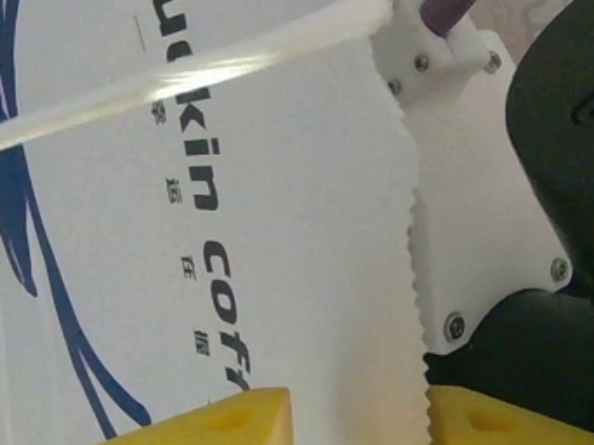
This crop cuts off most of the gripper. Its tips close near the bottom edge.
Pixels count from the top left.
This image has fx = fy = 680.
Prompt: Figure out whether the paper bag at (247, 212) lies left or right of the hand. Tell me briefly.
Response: I'm going with left.

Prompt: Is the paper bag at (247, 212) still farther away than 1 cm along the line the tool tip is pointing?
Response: yes

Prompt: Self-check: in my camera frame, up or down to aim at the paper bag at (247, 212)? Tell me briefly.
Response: Looks like up.

